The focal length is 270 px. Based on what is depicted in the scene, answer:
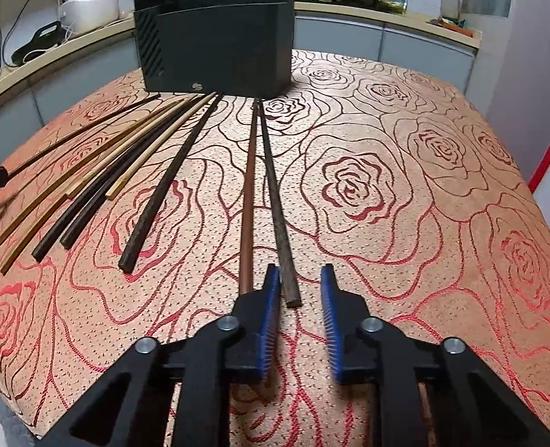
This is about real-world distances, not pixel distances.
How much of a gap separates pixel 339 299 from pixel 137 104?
0.339 meters

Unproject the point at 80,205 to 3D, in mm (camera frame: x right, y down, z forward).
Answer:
(-150, -11, 167)

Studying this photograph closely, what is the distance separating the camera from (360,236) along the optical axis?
5.93 inches

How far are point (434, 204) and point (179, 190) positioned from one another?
0.180m

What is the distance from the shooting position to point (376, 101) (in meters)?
0.291

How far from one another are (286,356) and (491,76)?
0.969 m

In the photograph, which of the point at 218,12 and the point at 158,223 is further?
the point at 218,12

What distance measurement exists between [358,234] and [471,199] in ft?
0.363

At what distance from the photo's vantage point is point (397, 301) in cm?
12.1

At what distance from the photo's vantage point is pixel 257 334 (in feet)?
0.258

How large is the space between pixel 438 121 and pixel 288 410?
0.328 meters

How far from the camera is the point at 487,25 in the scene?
537mm

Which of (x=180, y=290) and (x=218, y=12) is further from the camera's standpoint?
(x=218, y=12)

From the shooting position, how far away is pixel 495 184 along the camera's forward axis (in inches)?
7.32

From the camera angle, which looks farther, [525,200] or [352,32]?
[352,32]

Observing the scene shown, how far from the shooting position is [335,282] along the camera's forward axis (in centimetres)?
11.2

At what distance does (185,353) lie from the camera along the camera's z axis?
0.070 metres

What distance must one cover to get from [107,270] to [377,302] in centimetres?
14.8

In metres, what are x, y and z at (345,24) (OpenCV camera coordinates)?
(0.258, -0.767, 0.810)

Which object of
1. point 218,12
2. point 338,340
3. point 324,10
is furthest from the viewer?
point 324,10

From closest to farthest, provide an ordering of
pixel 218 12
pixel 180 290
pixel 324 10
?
pixel 180 290 → pixel 218 12 → pixel 324 10

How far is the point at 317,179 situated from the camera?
186 millimetres

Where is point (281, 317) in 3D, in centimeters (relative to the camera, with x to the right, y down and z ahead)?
(0.2, 4.3, 11.9)
